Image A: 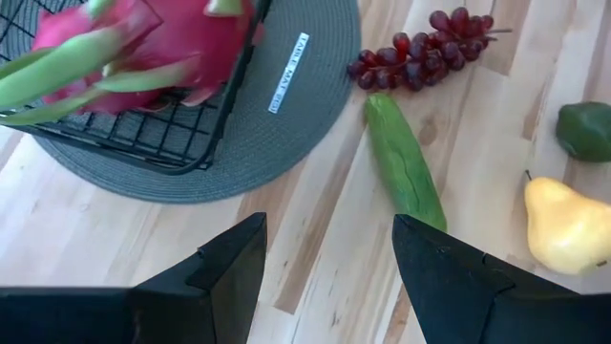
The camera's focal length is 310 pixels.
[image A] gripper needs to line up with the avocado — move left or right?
right

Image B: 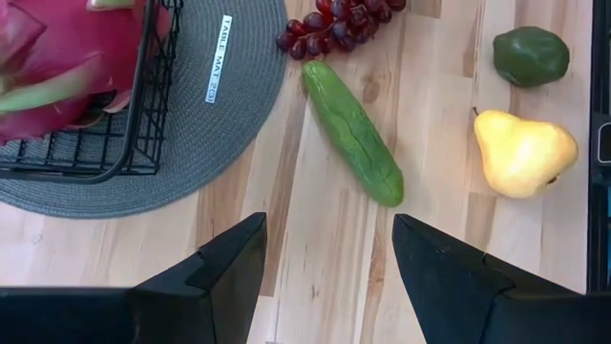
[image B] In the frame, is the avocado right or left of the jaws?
right

